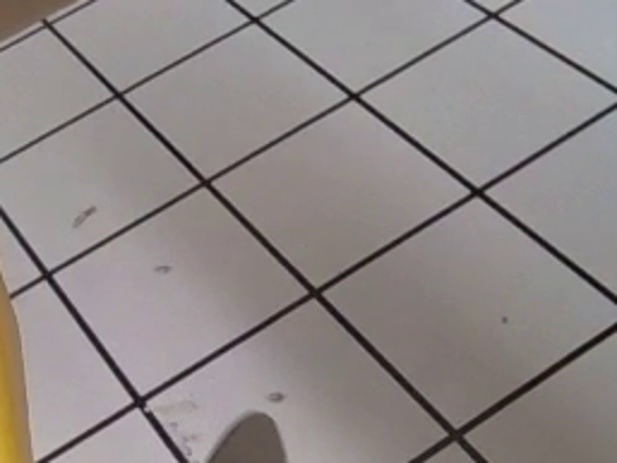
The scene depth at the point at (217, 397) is 429 mm.
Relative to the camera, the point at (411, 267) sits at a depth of 471 mm.
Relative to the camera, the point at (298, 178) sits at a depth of 519 mm.
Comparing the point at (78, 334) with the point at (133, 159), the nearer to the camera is the point at (78, 334).
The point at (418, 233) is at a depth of 486 mm.
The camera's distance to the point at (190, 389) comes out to 433 mm.
